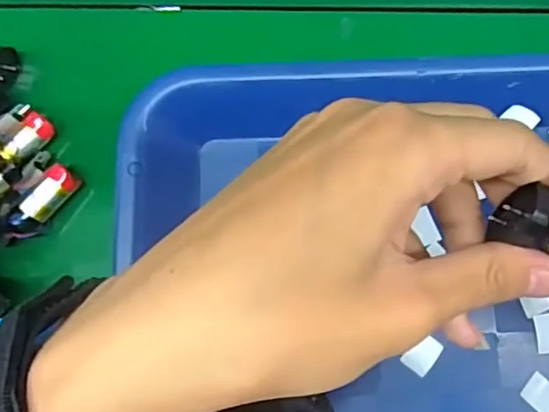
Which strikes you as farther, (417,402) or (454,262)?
(417,402)

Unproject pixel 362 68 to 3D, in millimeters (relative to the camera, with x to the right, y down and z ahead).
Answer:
(45, -71, 299)

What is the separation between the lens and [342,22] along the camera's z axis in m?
0.340

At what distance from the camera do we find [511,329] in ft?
0.945

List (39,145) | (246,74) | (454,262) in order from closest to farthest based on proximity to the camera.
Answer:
(454,262), (246,74), (39,145)

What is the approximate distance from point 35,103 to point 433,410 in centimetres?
27.8

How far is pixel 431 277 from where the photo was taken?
0.162 meters

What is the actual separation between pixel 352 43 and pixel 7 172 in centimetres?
19.0

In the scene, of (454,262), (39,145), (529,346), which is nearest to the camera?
(454,262)

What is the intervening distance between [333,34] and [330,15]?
0.035ft

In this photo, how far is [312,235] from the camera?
14.2 centimetres

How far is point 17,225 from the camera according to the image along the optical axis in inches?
13.35

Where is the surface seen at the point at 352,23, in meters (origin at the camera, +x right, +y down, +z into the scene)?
(0.046, -0.106, 0.341)

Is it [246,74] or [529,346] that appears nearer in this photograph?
[529,346]

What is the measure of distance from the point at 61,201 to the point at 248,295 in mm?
225

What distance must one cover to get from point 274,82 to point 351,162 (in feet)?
0.565

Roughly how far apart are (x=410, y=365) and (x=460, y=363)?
0.085 ft

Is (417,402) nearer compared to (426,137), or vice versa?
(426,137)

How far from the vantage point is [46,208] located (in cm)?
34.0

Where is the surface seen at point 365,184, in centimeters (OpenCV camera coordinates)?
(2.2, -0.5, 14.1)

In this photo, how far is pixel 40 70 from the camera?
0.376 meters

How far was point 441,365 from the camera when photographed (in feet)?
0.970

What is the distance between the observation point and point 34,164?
0.348 metres
